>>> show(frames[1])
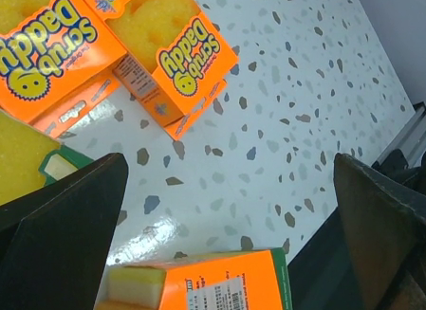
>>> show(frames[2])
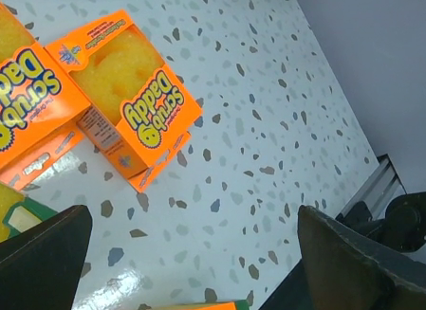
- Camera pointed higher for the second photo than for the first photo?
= yes
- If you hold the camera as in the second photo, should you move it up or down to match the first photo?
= down
